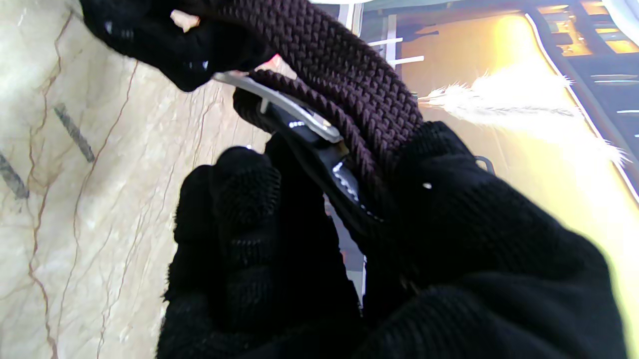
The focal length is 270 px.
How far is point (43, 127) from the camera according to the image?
198 mm

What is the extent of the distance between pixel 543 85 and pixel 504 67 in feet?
0.331

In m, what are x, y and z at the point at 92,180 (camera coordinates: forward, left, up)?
(0.238, 0.200, -0.001)

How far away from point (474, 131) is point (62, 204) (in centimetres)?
63.4

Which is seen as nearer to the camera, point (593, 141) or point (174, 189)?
point (174, 189)

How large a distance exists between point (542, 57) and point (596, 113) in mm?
220

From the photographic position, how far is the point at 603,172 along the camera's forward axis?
44.2 centimetres

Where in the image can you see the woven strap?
[344,80]

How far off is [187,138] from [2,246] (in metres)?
0.212

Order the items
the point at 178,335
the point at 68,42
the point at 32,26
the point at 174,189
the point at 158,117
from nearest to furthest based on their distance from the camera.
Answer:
the point at 178,335 < the point at 32,26 < the point at 68,42 < the point at 158,117 < the point at 174,189

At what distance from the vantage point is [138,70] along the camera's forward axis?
0.278m

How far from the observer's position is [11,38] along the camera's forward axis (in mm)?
176

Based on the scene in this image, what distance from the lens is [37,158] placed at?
196 mm

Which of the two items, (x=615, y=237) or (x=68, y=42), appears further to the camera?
(x=615, y=237)

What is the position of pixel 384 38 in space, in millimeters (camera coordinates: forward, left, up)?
(863, -208, 449)

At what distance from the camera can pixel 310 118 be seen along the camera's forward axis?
0.092m

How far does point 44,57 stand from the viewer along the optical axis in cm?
19.6

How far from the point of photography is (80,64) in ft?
0.726

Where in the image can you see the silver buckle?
(278, 99)
